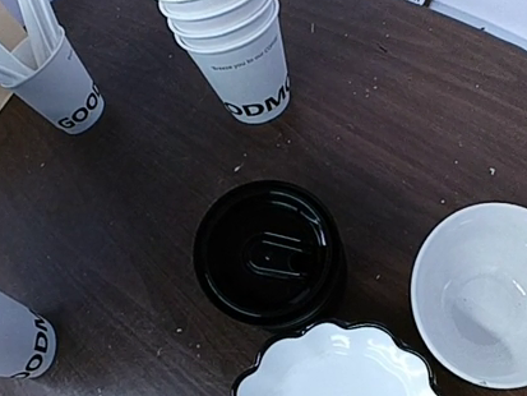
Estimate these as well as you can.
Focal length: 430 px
Query: can you tell me if the black lid @ x=269, y=257 is down or up from the white coffee cup @ x=60, y=90 in the picture?
Result: down
Query: Quick one: is the black lid @ x=269, y=257 farther from the lens than the white coffee cup @ x=60, y=90, or closer?
Result: closer
Query: For grasp planning: is the width of the black lid @ x=269, y=257 less than 50 millimetres?
Result: No.
